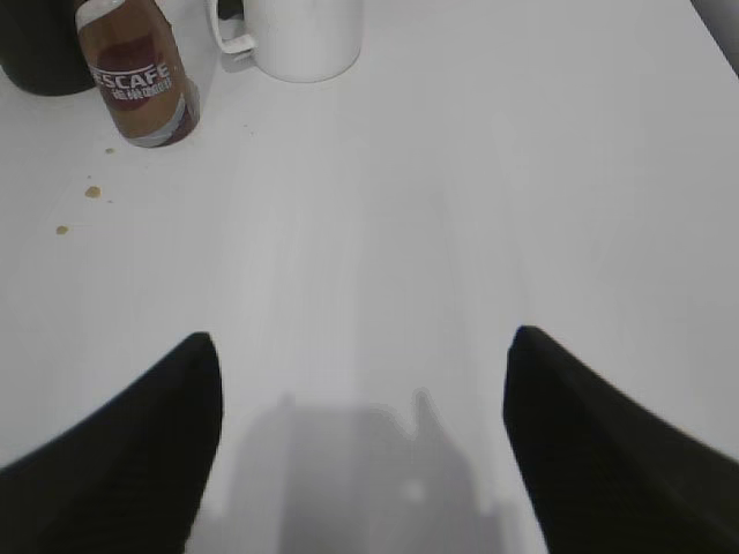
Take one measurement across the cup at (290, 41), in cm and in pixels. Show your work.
Physical size ≈ 10.3 cm
Opposite edges: (217, 41), (360, 41)
Size in the image = 360 − 217 = 143 px
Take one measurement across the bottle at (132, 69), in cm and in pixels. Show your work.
Physical size ≈ 5.2 cm
Opposite edges: (97, 84), (178, 52)
Size in the image = √((178 − 97)² + (84 − 52)²) = 87 px
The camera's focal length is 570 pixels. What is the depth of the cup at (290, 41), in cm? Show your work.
Distance from the camera = focal length × physical size ÷ size in the image = 570 × 10.3 ÷ 143 = 41.1 cm
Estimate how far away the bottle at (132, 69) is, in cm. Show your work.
Distance from the camera = focal length × physical size ÷ size in the image = 570 × 5.2 ÷ 87 = 34.1 cm
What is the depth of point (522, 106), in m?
0.40
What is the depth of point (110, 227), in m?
0.34
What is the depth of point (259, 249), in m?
0.33
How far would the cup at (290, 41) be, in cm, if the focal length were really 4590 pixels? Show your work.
Distance from the camera = focal length × physical size ÷ size in the image = 4590 × 10.3 ÷ 143 = 330.6 cm
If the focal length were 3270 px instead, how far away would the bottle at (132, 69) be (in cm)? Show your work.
Distance from the camera = focal length × physical size ÷ size in the image = 3270 × 5.2 ÷ 87 = 195.4 cm
